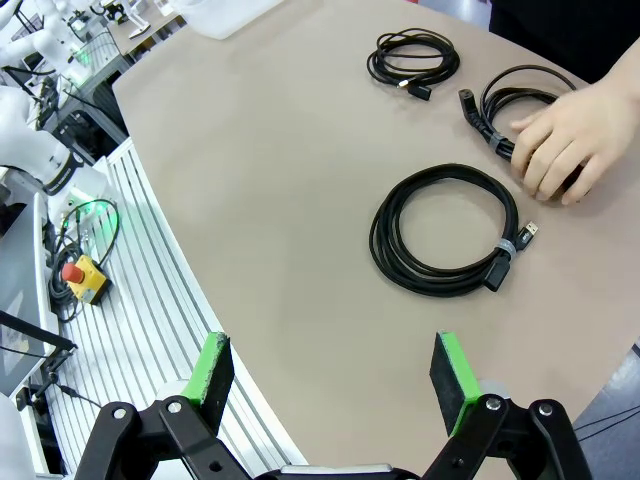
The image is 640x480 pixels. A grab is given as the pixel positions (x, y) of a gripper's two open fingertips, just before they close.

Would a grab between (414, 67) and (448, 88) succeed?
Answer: Yes

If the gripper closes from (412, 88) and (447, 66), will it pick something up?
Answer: No

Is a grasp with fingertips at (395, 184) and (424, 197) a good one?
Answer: Yes

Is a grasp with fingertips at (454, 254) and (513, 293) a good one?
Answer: Yes

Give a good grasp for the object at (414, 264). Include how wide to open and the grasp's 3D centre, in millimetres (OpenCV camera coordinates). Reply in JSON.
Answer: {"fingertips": [[449, 260], [462, 306]], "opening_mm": 50, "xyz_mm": [131, 34, 336]}

